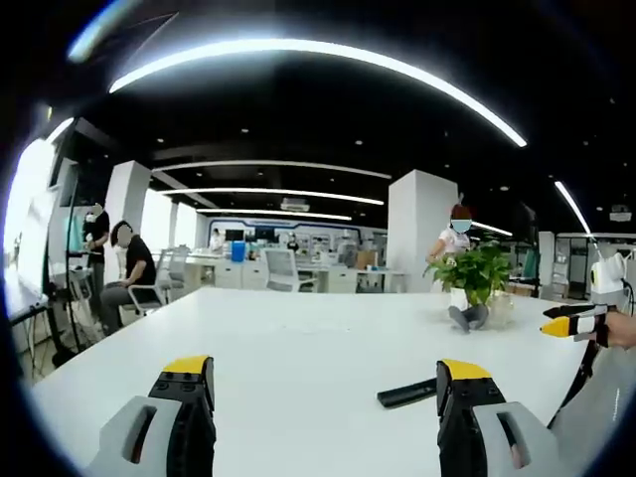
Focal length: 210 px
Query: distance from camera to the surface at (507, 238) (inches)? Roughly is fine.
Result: 143 inches
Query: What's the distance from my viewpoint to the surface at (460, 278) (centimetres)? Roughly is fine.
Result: 69 centimetres
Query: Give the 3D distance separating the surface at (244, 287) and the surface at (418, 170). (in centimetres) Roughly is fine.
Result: 312 centimetres
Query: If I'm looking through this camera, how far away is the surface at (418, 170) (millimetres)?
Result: 2975 millimetres
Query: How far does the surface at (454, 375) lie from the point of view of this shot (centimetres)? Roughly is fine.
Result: 8 centimetres
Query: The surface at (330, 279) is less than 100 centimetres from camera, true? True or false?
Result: False
